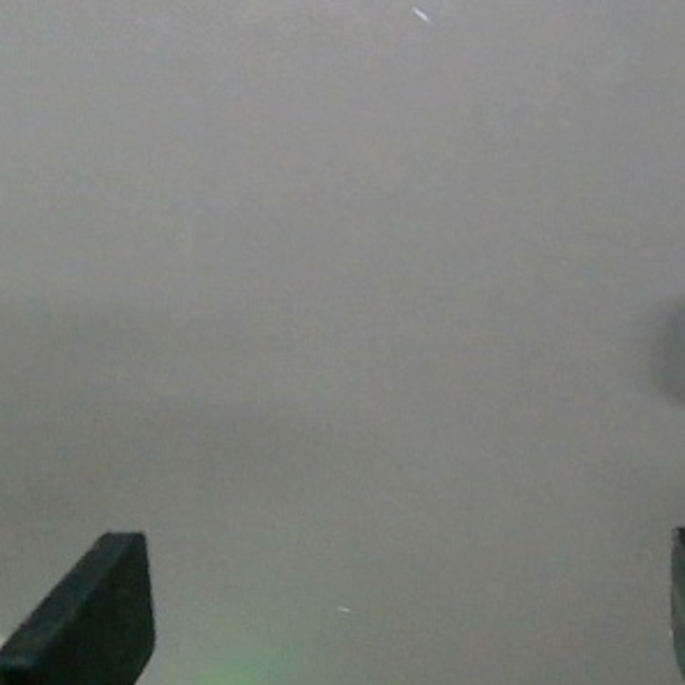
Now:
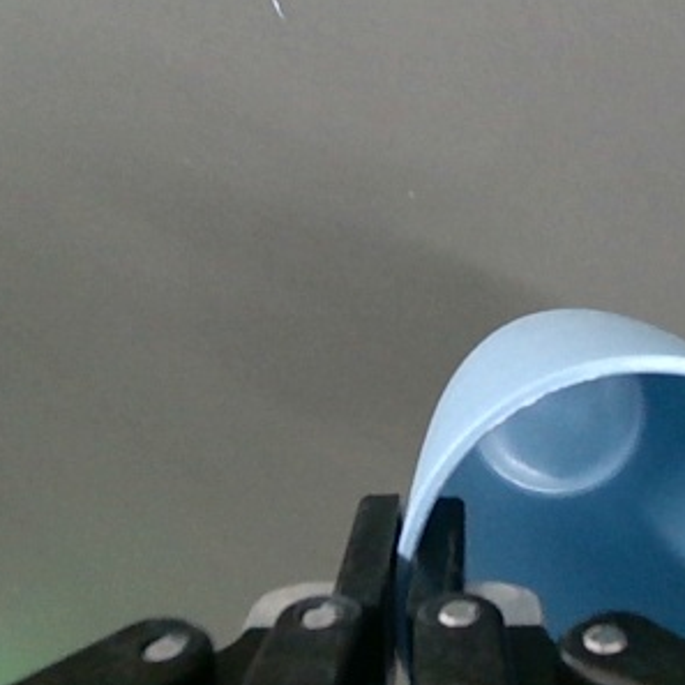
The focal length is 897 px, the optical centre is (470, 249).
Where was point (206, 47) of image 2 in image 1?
[372, 67]
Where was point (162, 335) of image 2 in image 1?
[384, 300]
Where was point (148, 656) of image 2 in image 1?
on the gripper
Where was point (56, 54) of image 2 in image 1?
[237, 108]
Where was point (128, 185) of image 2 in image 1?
[326, 192]
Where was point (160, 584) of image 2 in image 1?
[427, 500]
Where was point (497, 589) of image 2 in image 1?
moved
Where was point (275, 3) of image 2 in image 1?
[423, 19]
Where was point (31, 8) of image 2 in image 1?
[205, 78]
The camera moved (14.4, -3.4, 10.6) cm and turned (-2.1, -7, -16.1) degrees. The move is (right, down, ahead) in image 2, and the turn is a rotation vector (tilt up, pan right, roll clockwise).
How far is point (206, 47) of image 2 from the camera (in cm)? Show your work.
Match in image 1: (372, 67)
Lens distortion: small
Without the rotation = (372, 67) rotated by (2.1, 7, 16.1) degrees = (539, 28)
Shift in x = 539 - 206 = 333 px
Pixels from centre = 539 - 470 = 69 px
Depth = (focal length * move right - pixels from centre * move ahead) / shift = (897 * 14.4 - 69 * 10.6) / 333 = (12916.8 - 731.4) / 333 = 12185.4 / 333 = 36.6 cm
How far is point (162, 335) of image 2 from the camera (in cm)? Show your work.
Match in image 1: (384, 300)
Lens distortion: small
Without the rotation = (384, 300) rotated by (2.1, 7, 16.1) degrees = (486, 257)
Shift in x = 486 - 162 = 324 px
Pixels from centre = 486 - 470 = 16 px
Depth = (focal length * move right - pixels from centre * move ahead) / shift = (897 * 14.4 - 16 * 10.6) / 324 = (12916.8 - 169.6) / 324 = 12747.2 / 324 = 39.3 cm
